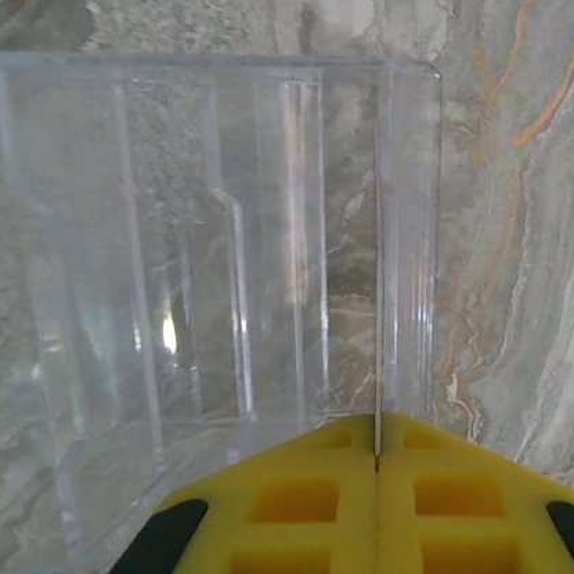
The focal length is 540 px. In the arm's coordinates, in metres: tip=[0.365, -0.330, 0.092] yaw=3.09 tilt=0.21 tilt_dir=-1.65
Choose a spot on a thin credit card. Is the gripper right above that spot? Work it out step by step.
Thin credit card: at (376, 443)
Where the gripper would land: (375, 306)
Gap right in the image ≈ 0.001 m
Gap up in the image ≈ 0.009 m (measured in the arm's xy plane; from this camera angle, the point appears below the landing spot)
Image right, in the arm's axes = (cos(yaw), sin(yaw)) = (cos(3.09), sin(3.09)) = (-0.999, 0.052)
Image up, in the arm's axes = (-sin(yaw), cos(yaw)) = (-0.052, -0.999)
Move = gap right × image right + gap up × image up = 0.001 × (-0.999, 0.052) + 0.009 × (-0.052, -0.999) = (-0.001, -0.009) m
New position = tip + move = (0.365, -0.330) + (-0.001, -0.009) = (0.364, -0.339) m
Distance to move = √((-0.001)² + (-0.009)²) = 0.009 m
Lined up (within 0.02 m)? 0.009 < 0.02, so yes
